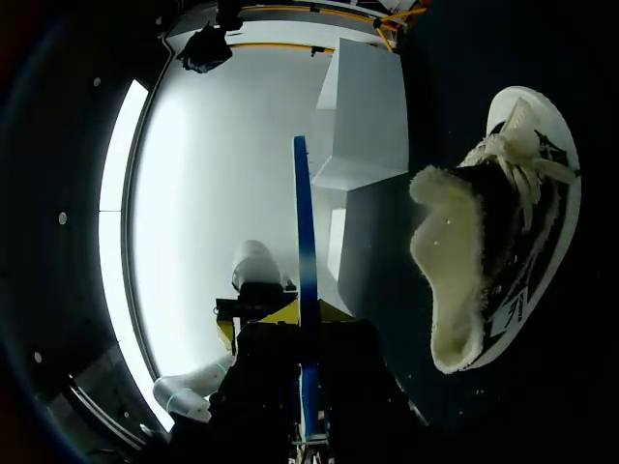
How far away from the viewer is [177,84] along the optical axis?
51.37 inches

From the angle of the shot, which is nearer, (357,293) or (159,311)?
(357,293)

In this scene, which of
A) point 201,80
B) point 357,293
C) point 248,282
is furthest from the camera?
point 201,80

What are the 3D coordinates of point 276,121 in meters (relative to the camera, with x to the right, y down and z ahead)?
(-0.272, -0.852, 1.429)

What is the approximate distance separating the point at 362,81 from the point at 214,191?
1446 millimetres

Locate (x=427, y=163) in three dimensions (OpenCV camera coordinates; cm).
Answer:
(17.9, -10.1, 26.6)

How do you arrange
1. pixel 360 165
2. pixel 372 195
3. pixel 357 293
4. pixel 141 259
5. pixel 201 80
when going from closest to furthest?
pixel 360 165
pixel 372 195
pixel 357 293
pixel 201 80
pixel 141 259

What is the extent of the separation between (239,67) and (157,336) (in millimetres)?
2823

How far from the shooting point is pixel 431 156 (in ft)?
0.827

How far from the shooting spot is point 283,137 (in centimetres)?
145.7

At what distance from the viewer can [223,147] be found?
142.5cm

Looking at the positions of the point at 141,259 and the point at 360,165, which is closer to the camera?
the point at 360,165

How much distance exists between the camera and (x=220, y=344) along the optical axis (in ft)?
5.239

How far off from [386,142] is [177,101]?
2.009 meters

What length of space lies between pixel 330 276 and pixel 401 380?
142.3cm

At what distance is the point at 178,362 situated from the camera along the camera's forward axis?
1.575 metres

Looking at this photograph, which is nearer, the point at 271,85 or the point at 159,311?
the point at 271,85

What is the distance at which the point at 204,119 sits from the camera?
4.510 feet

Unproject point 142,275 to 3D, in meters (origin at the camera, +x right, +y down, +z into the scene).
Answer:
(-1.636, 0.441, 1.452)

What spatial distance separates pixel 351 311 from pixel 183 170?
5.349 ft

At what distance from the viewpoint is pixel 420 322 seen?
246mm

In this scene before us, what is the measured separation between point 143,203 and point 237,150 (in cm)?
102.4

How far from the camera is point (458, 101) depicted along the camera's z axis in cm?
17.4
